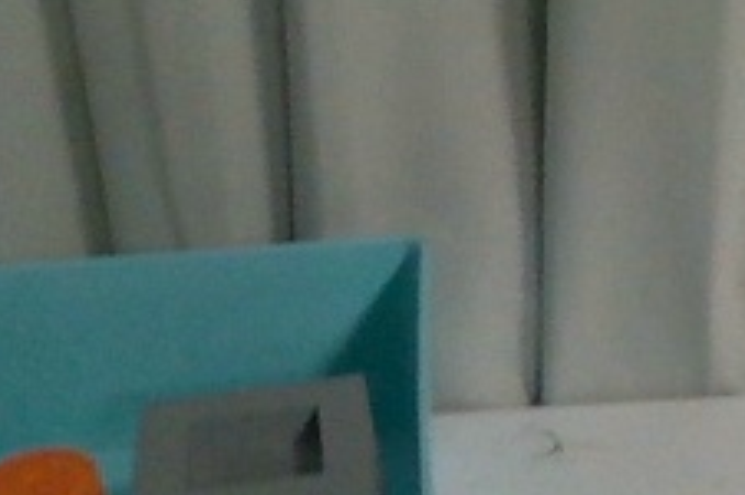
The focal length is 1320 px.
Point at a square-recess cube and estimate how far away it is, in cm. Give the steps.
Pixel: (262, 466)
Edges: (137, 474), (377, 456)
Size in the image = sqrt((377 - 137)^2 + (474 - 456)^2) = 241 px
True size: about 8.7 cm
Distance = focal length * true size / size in the image = 1320 * 8.7 / 241 = 47.7 cm
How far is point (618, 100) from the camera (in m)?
0.565
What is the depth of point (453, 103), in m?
0.575
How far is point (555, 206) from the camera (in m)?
0.598
